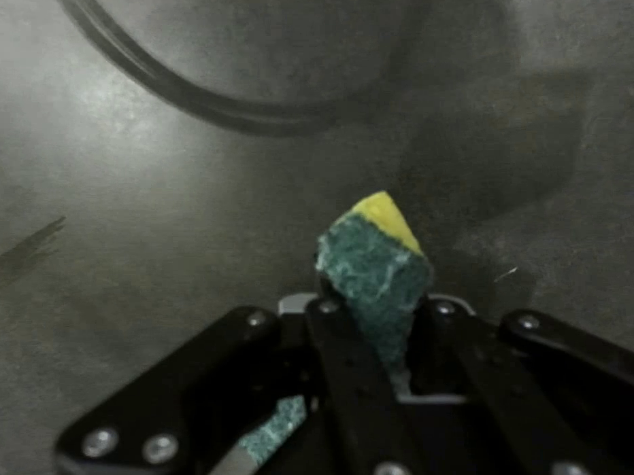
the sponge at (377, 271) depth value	135 mm
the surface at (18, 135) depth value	205 mm
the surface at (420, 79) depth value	182 mm
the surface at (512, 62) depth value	177 mm
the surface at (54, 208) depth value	219 mm
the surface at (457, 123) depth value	187 mm
